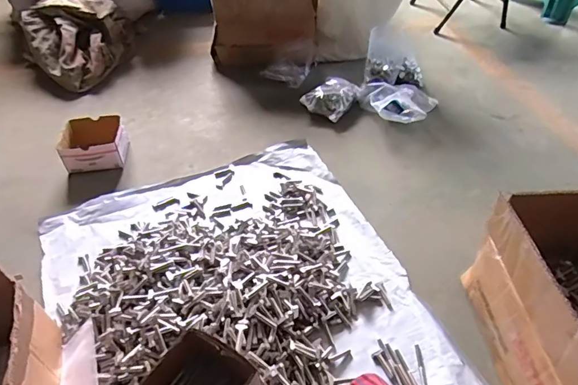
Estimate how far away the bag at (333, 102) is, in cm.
139.7
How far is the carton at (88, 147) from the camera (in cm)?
122.1
